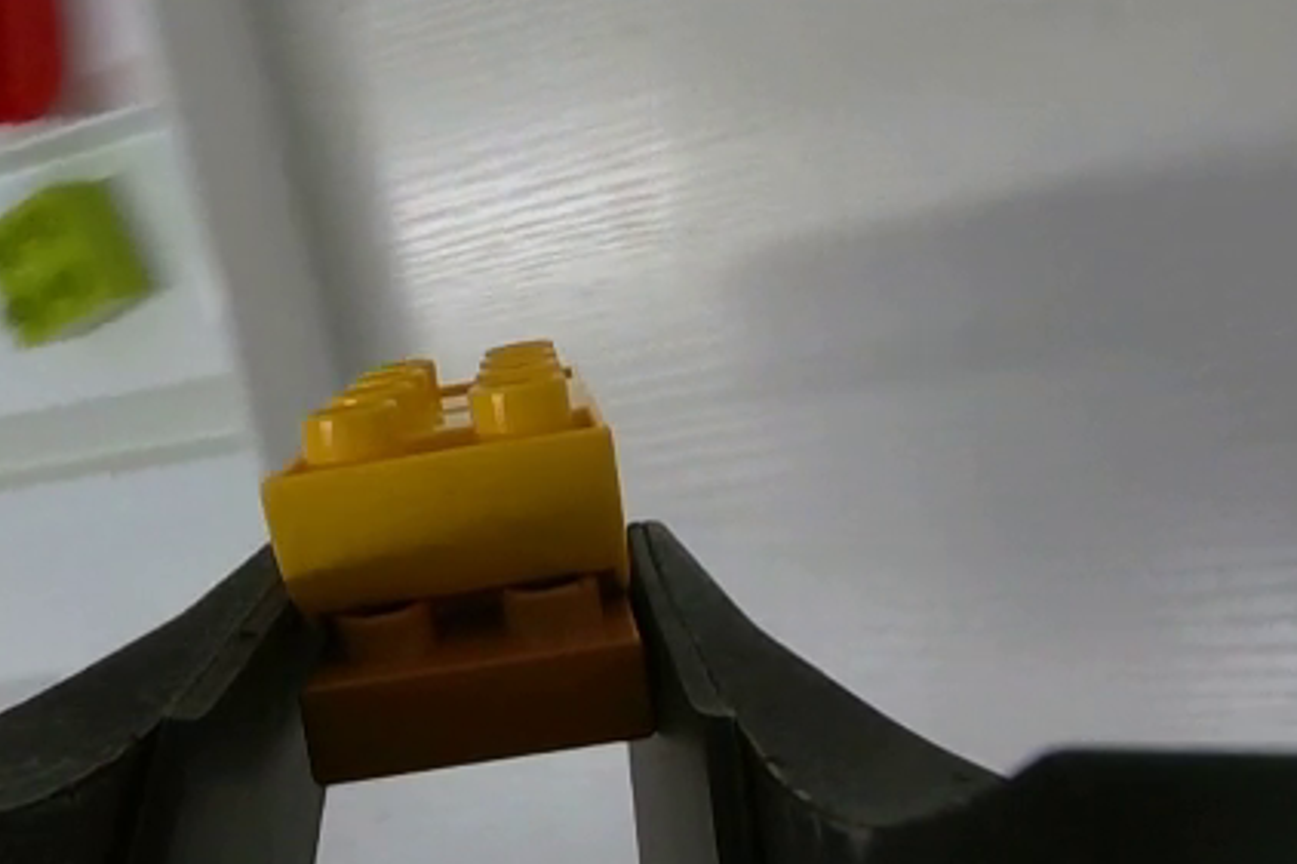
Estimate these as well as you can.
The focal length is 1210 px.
<question>What width must the gripper clear to close on the yellow brick seen at <425, 490> (cm)?</question>
<answer>3.2</answer>
